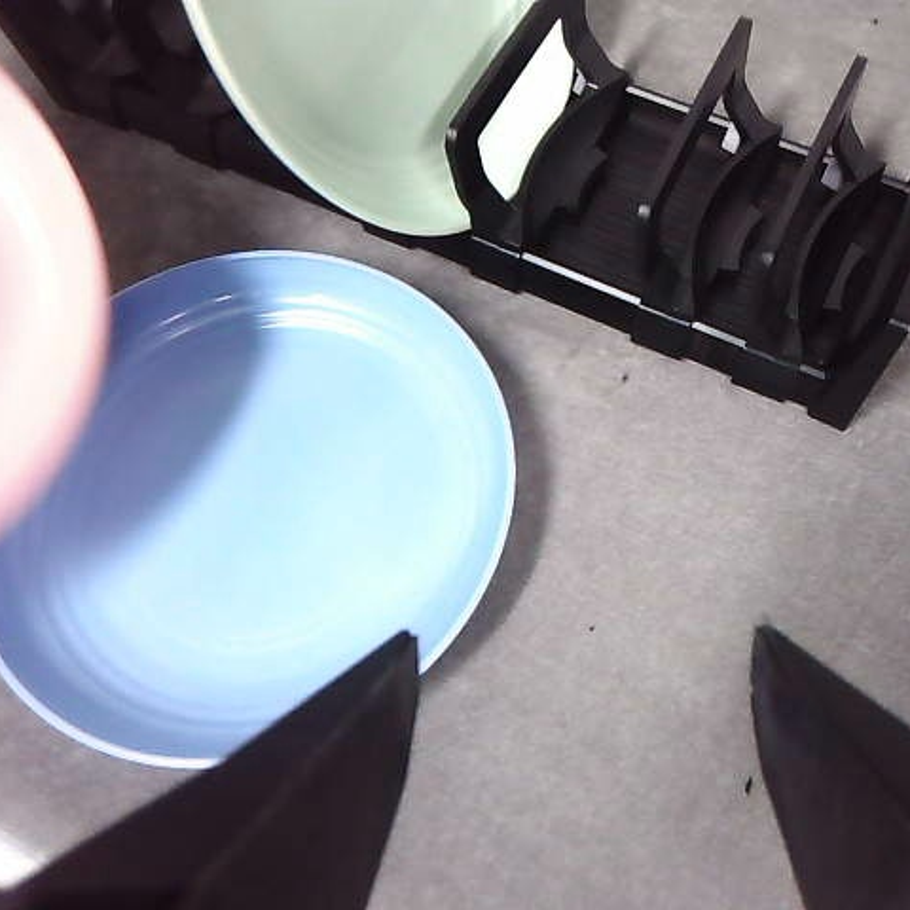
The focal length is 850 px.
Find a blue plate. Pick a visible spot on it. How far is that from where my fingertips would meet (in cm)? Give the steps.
Where the fingertips would meet: at (586, 657), depth ≈ 12.3 cm
Blue plate: at (285, 491), depth ≈ 33.7 cm
Ahead = object depth − fingertip depth = 33.7 − 12.3 = 21.4 cm
Right of the fingertips ≈ -11.7 cm
Down from the fingertips ≈ -1.4 cm
Total distance = √(ahead² + right² + down²) = √(21.4² + (-11.7)² + (-1.4)²) = 24.4 cm
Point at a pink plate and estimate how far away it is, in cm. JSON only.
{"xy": [36, 308], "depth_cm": 29.2}
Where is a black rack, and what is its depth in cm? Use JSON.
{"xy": [613, 228], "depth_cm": 38.1}
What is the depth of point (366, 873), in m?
0.103
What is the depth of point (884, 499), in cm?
34.1
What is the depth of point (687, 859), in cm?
29.2
